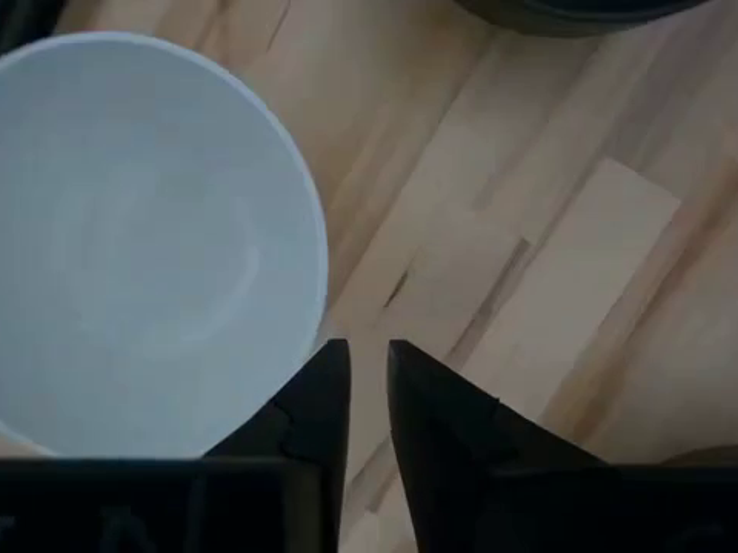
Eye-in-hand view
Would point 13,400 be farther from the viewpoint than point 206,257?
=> no
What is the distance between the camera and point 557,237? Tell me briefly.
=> 237 millimetres, roughly.
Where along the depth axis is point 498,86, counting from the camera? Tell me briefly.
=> Around 229 millimetres.
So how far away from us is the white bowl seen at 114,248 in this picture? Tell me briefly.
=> Somewhere near 233 millimetres.
